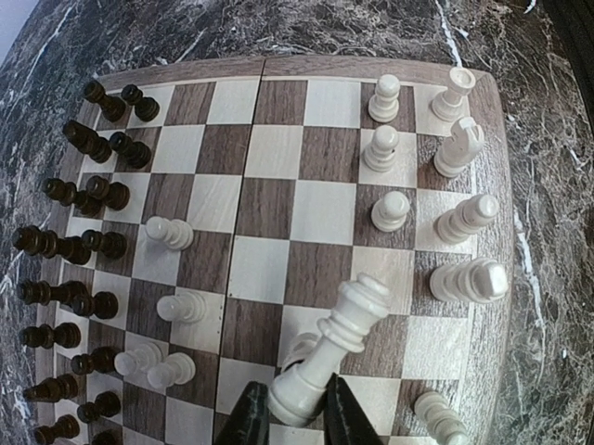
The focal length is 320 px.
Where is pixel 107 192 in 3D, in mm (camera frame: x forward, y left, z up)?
(154, 99, 17)

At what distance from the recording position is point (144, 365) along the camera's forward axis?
0.14 m

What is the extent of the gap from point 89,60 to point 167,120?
0.18 meters

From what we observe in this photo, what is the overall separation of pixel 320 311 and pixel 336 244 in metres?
0.03

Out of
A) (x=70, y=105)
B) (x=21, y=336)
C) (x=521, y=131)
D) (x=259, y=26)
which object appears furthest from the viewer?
(x=70, y=105)

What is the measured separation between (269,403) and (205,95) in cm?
16.8

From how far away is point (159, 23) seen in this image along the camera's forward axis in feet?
0.79

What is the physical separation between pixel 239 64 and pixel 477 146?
143 millimetres

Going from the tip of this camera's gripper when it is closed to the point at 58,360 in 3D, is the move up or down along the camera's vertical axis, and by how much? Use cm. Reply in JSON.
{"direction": "down", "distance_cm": 3.6}

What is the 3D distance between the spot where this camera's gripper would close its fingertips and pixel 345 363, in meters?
0.05

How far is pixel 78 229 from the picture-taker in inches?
6.87

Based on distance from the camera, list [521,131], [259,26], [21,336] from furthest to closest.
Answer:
1. [259,26]
2. [521,131]
3. [21,336]

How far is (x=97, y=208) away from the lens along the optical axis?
0.567 feet

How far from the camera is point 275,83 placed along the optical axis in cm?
17.2

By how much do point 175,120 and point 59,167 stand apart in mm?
141

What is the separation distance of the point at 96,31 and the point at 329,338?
375 millimetres

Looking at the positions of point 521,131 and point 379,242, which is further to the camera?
point 521,131

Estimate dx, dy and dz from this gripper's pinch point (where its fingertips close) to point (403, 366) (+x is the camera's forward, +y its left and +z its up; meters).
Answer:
(0.039, -0.050, -0.012)

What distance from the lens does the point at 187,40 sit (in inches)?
8.96

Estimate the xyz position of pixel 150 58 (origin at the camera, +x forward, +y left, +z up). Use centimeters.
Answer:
(23.1, 11.9, 14.2)

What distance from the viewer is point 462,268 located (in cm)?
10.6

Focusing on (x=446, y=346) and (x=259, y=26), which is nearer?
(x=446, y=346)

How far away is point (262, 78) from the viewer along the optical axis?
0.571 ft

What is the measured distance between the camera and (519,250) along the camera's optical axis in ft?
0.50

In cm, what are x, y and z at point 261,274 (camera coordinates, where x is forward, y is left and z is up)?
(15.1, 1.3, -2.4)

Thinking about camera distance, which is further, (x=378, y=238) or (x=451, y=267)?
(x=378, y=238)

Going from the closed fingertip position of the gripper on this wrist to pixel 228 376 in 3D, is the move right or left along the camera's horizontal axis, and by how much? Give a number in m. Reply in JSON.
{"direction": "left", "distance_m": 0.032}
